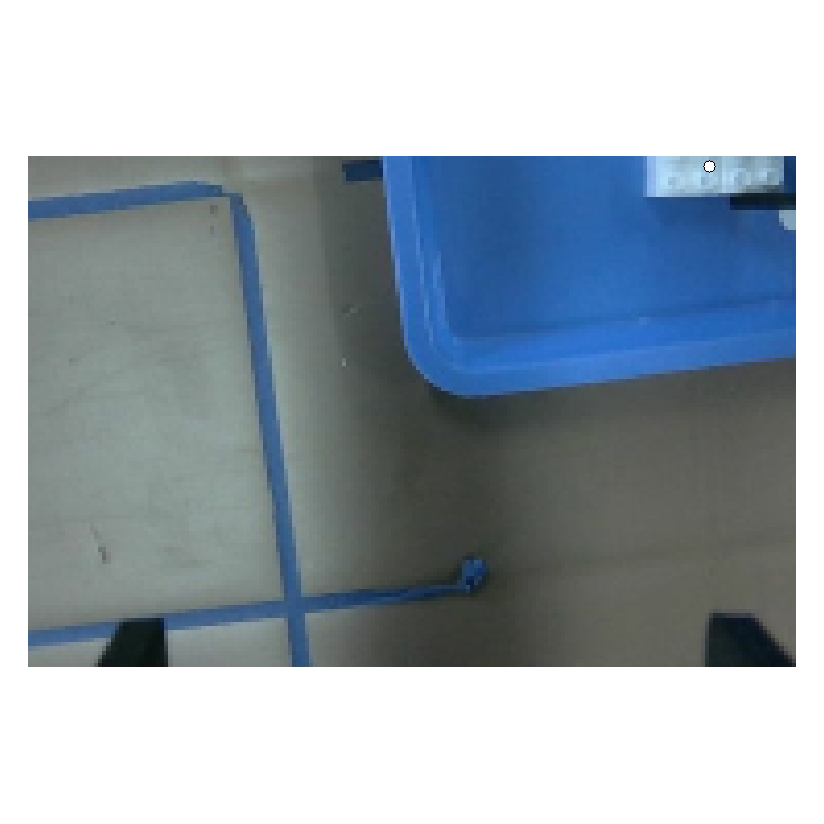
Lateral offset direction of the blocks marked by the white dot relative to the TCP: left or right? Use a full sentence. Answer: Measured against the claw, the blocks marked by the white dot lies right.
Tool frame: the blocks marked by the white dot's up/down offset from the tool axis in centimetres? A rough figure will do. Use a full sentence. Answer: The gripper's vertical error to the blocks marked by the white dot, expressed in its own frame, is 10 centimetres up.
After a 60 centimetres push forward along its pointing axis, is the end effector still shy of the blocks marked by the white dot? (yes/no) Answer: no
